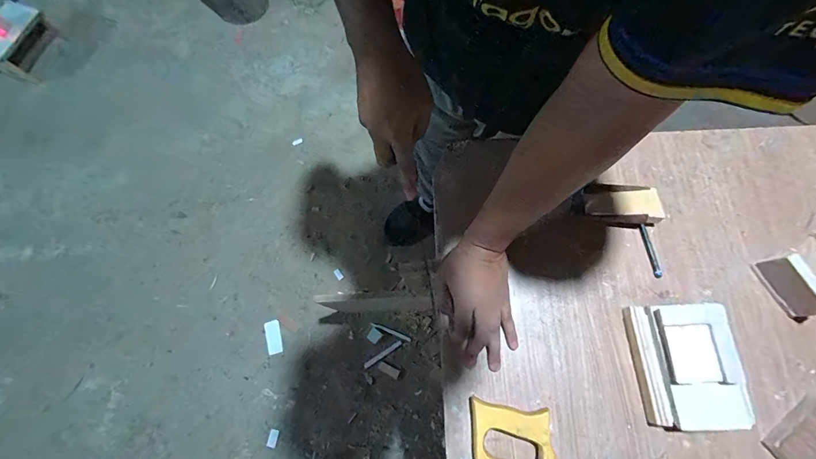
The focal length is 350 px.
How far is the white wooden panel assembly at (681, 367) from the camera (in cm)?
43.9
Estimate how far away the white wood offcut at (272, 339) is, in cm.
122.3
